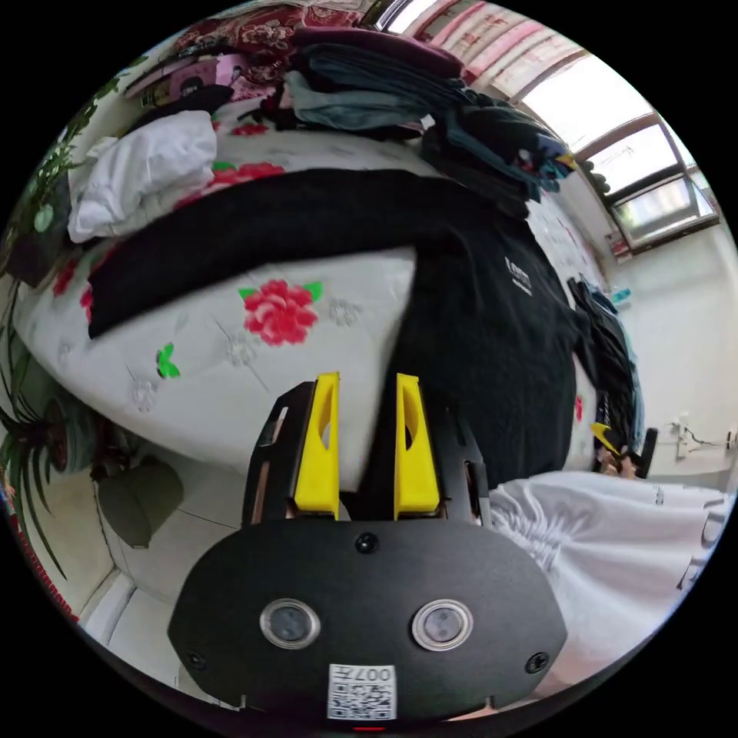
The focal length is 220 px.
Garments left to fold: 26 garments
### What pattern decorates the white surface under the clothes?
Red flowers with green leaves

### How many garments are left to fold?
There are 26 garments left to fold.

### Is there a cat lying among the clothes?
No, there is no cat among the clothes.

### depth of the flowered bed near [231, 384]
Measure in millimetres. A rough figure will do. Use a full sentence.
The depth of the flowered bed near [231, 384] is 200 millimetres.

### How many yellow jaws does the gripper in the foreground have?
The gripper in the foreground has two yellow jaws.

